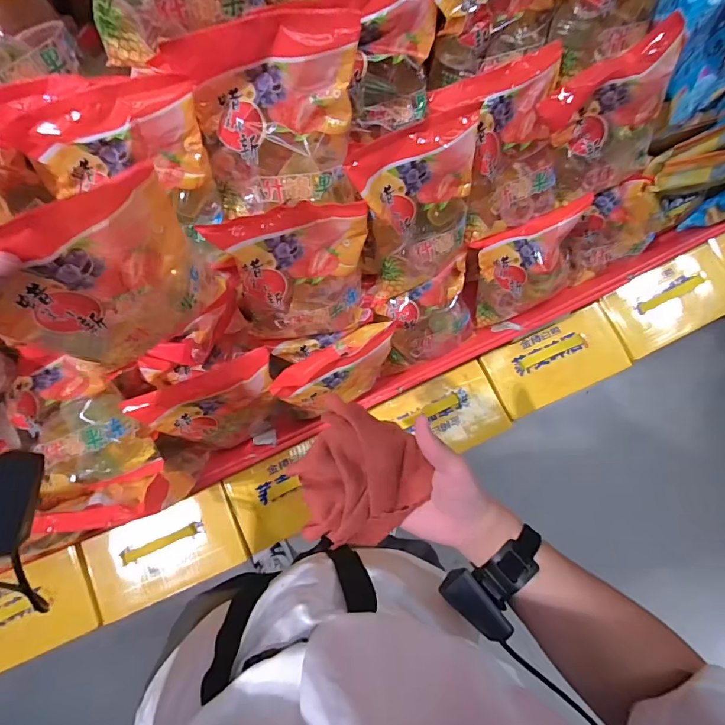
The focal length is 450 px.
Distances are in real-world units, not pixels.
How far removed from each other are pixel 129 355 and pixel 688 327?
864 mm

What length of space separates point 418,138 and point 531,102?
0.160 meters

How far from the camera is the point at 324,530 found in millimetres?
435

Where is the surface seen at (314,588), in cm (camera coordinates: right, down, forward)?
(-4.9, 23.3, 46.3)

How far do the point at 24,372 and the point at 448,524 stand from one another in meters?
0.523

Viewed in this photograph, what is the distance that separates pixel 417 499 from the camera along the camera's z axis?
1.445ft

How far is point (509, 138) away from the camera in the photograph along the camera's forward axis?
549mm

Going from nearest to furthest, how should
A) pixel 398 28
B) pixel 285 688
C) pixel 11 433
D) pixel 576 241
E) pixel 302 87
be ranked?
pixel 285 688
pixel 302 87
pixel 398 28
pixel 11 433
pixel 576 241

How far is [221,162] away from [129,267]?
0.177 m

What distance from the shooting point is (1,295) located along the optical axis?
0.320 m

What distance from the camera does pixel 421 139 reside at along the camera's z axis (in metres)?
0.485

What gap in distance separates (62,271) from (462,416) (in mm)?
543

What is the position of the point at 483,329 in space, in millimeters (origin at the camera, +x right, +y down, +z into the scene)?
(186, -50, 690)

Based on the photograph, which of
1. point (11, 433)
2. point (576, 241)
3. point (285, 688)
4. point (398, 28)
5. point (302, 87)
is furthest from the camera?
point (576, 241)

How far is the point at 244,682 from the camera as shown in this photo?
1.156ft

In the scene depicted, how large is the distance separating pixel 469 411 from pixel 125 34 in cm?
60.1

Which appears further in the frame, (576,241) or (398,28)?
(576,241)

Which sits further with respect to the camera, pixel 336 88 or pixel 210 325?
pixel 210 325

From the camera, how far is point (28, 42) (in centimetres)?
37.5

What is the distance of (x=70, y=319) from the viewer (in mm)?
362

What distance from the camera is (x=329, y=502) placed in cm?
43.5

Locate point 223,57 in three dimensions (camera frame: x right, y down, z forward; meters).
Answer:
(-0.124, -0.271, 0.399)
